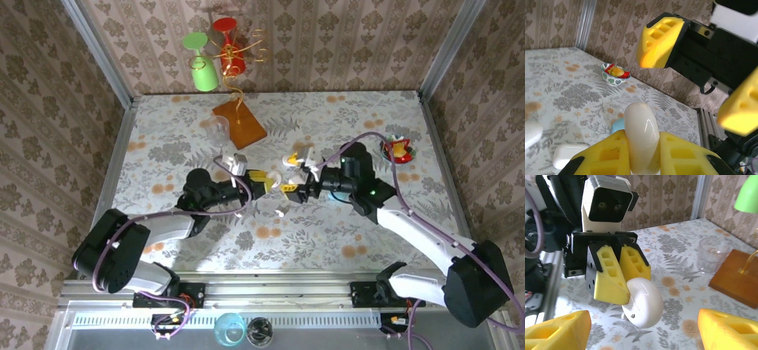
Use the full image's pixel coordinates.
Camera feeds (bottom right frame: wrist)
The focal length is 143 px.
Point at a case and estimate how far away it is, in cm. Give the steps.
Pixel: (643, 303)
Opposite edges: (638, 327), (648, 280)
Size in pixels = √((648 - 638)² + (327 - 280)²) = 48 px
Actual size ≈ 4.5 cm
Depth = focal length × actual size / size in pixels = 143 × 4.5 / 48 = 13.4 cm
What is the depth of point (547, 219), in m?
0.234
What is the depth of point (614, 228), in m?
0.195
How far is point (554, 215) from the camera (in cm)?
23.3
